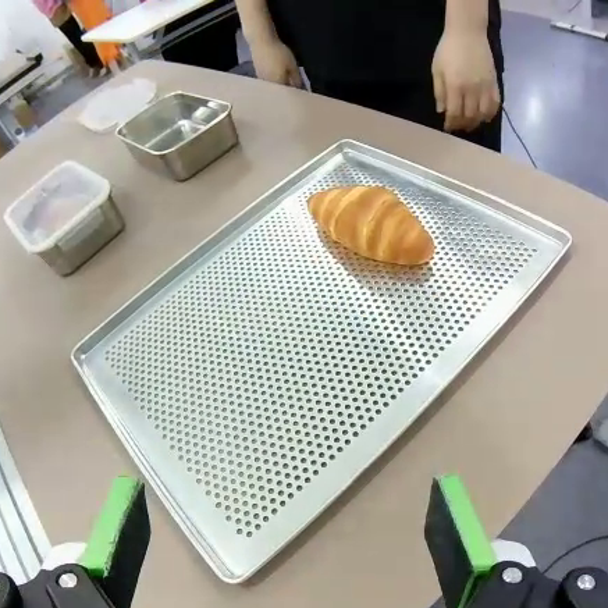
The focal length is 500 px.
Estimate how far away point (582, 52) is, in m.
2.182
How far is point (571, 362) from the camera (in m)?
0.344
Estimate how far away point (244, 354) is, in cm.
43.9
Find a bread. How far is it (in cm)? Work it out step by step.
Pixel: (366, 219)
Edges: (357, 253), (389, 190)
Size in the image = sqrt((389 - 357)^2 + (253 - 190)^2) = 71 px
Real size: about 6.6 cm
Depth = focal length * real size / size in the image = 500 * 6.6 / 71 = 46.5 cm
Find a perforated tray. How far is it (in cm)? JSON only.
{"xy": [272, 365], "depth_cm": 42.3}
